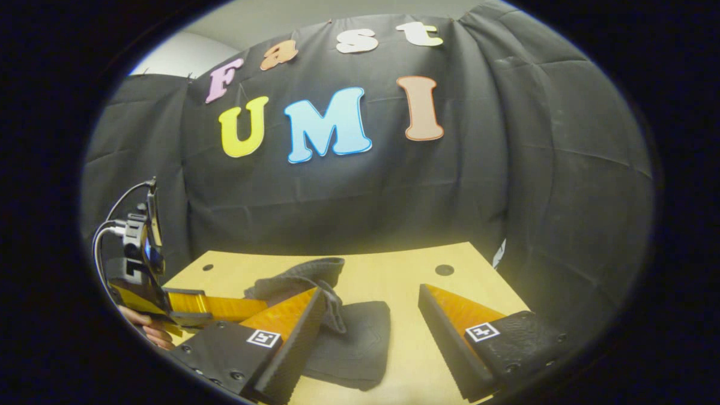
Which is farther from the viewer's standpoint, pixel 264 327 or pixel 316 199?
pixel 316 199

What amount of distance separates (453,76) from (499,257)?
915mm

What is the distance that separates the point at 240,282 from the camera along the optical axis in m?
0.497

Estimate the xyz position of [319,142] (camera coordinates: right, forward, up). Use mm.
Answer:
(-159, 720, 267)

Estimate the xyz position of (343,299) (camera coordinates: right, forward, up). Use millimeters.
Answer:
(-45, 435, -276)

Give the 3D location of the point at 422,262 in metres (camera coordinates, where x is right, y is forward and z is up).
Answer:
(0.194, 0.560, -0.213)

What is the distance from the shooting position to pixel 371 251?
770 mm

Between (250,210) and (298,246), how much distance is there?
318 mm

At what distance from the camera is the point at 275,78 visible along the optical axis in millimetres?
724

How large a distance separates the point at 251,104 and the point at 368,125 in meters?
0.651

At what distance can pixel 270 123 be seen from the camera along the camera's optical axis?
0.759m

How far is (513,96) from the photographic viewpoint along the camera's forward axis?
0.465 m

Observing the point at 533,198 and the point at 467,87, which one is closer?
the point at 533,198

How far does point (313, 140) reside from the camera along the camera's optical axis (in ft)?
2.376

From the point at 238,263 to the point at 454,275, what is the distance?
30.04 inches

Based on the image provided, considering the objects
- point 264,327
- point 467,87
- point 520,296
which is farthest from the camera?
point 467,87

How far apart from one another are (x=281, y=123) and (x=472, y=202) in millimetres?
892

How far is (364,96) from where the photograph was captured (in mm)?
668

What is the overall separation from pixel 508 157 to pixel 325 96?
80.6 centimetres

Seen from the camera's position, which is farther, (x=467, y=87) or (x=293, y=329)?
(x=467, y=87)

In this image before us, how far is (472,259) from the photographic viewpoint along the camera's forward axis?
0.524 metres

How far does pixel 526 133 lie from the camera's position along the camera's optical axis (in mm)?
459

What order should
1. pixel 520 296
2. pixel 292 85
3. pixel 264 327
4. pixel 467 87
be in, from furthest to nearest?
pixel 292 85, pixel 467 87, pixel 520 296, pixel 264 327
